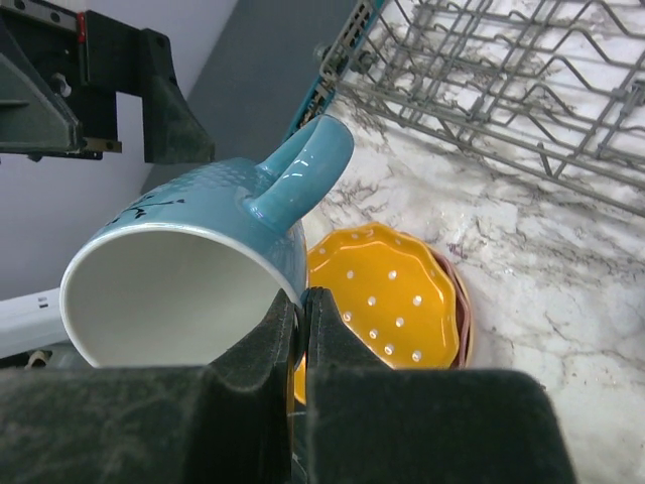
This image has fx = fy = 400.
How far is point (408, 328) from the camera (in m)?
0.368
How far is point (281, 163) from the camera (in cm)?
16.1
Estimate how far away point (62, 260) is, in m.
0.727
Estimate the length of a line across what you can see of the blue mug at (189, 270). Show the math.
Actual span ≈ 10.7 cm
Edge pixels: (74, 343), (340, 176)
Span in pixels = sqrt((340 - 74)^2 + (343 - 176)^2) = 314 px
